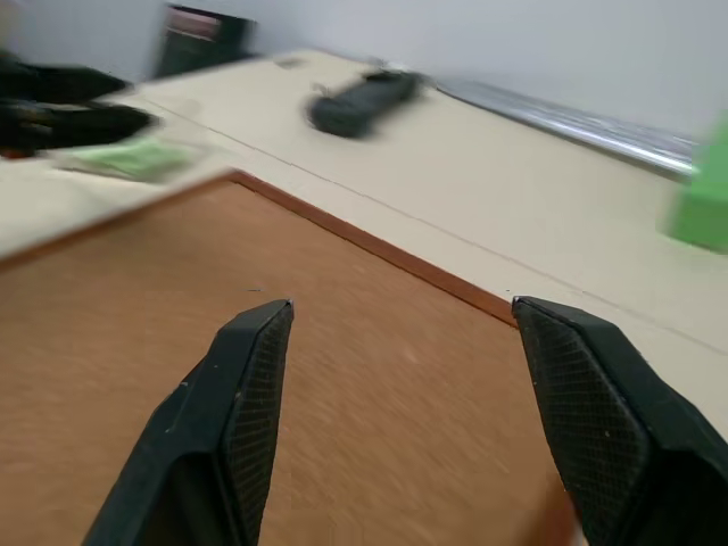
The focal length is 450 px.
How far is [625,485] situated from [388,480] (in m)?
0.155

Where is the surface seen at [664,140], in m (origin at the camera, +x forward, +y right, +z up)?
(0.578, 0.402, 0.173)

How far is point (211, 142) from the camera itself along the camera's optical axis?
53.6cm

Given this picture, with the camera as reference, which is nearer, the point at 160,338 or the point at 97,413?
the point at 97,413

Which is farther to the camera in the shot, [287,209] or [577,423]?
[287,209]

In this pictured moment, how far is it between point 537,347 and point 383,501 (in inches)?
5.27

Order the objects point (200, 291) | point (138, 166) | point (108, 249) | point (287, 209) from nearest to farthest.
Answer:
1. point (200, 291)
2. point (108, 249)
3. point (287, 209)
4. point (138, 166)

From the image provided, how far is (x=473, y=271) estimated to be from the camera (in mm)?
345

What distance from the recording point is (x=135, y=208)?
39.1 cm

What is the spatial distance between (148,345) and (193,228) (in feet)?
0.432

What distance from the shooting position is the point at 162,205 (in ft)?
1.295

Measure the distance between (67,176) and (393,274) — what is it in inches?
14.68

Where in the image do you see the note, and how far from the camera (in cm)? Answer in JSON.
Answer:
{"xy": [126, 158], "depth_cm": 47.0}

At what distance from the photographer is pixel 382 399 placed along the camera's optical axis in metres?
0.234

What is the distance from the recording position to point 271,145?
535 millimetres

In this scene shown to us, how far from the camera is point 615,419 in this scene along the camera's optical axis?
0.206 feet

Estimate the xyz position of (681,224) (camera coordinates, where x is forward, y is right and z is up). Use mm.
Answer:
(385, 282, 41)

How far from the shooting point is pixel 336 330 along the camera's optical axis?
0.898 feet
